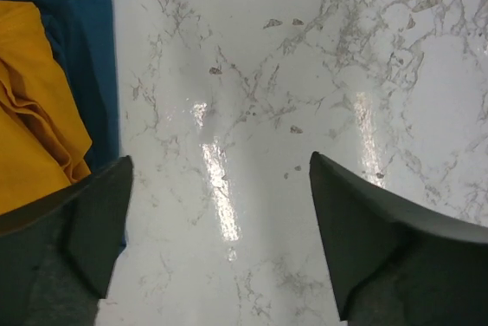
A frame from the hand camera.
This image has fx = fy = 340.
the orange t-shirt at (3, 128) axial distance ahead of gripper:
5 cm
the dark blue t-shirt at (73, 7) forward distance from tips along the gripper's pointing direction:
16 cm
the dark blue t-shirt at (73, 7) L-R distance from jaws:
Left 12 cm
the orange t-shirt at (3, 128) left/right from fingers:
Left 14 cm
